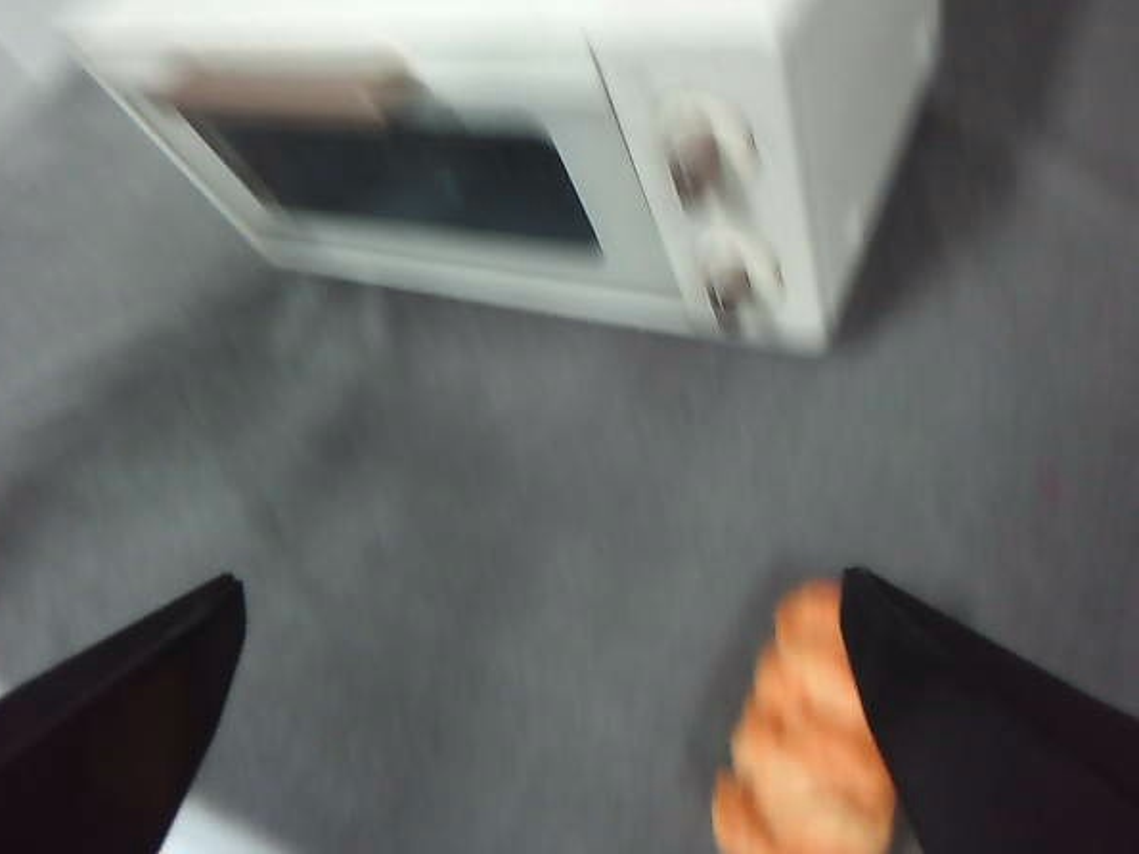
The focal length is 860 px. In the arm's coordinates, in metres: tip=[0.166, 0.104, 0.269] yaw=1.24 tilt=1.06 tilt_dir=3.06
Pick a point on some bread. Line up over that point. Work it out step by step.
Bread: at (806, 740)
Where the gripper would land: (788, 843)
Error right in the image ~ 0.011 m
Error up in the image ~ 0.030 m
Image right, in the arm's axes = (cos(yaw), sin(yaw)) = (cos(1.24), sin(1.24)) = (0.325, 0.946)
Image up, in the arm's axes = (-sin(yaw), cos(yaw)) = (-0.946, 0.325)
Move = error right * image right + error up * image up = 0.011 * (0.325, 0.946) + 0.030 * (-0.946, 0.325) = (-0.025, 0.020) m
New position = tip + move = (0.166, 0.104) + (-0.025, 0.020) = (0.141, 0.124) m
Length of the move = sqrt((-0.025)**2 + 0.020**2) = 0.032 m
Lined up to begin with (within 0.02 m)? 0.032 >= 0.02, so no
